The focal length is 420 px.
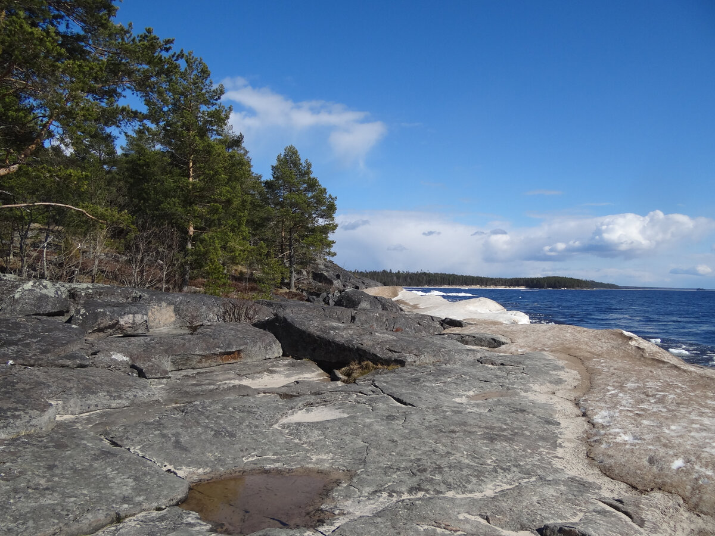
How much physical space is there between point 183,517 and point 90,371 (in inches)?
194

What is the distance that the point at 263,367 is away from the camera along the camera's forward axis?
9.92 m

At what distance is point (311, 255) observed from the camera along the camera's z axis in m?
36.3

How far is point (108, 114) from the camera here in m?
13.0

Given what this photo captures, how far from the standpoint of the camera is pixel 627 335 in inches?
501

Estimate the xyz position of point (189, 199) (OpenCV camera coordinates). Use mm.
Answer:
(-8345, -3382, 21062)

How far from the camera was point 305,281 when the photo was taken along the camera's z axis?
41219 millimetres

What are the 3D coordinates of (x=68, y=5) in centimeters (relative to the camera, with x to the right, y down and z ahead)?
(-865, -786, 1273)

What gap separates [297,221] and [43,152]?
19500mm

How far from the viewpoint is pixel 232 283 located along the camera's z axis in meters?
24.2

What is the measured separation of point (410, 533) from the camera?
11.0 ft

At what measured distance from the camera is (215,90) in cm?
2847

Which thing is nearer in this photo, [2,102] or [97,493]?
[97,493]

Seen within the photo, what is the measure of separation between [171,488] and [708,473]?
5.36 metres

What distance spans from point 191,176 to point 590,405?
67.9ft

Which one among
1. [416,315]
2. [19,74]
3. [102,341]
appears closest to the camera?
[102,341]

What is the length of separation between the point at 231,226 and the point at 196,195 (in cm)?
232

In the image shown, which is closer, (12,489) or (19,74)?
(12,489)

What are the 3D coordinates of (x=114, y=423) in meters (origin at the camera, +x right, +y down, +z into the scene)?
(-3.23, 2.07, 5.66)

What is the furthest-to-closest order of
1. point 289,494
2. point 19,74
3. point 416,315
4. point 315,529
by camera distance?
point 416,315 → point 19,74 → point 289,494 → point 315,529

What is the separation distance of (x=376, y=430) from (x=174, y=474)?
8.23ft

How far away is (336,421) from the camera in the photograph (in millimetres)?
6008

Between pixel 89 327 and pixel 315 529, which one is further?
pixel 89 327
